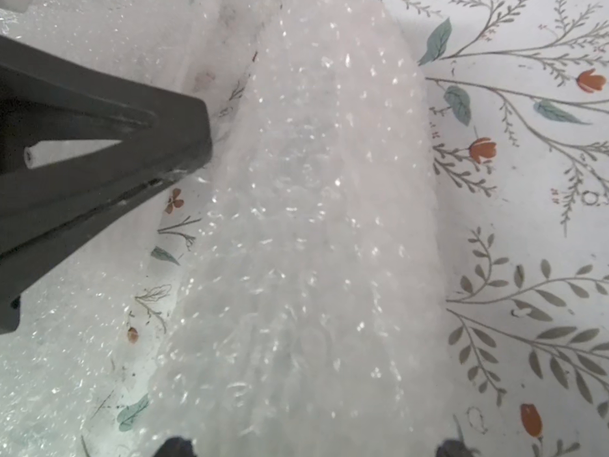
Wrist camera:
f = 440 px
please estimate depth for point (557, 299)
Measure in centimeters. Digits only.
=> 15.9
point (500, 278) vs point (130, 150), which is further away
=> point (500, 278)
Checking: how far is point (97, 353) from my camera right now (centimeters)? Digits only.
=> 22.1
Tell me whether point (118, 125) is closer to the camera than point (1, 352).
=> Yep
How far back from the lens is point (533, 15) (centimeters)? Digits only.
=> 21.0
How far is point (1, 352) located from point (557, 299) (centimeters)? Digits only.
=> 27.4
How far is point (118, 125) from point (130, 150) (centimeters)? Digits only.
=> 2.0
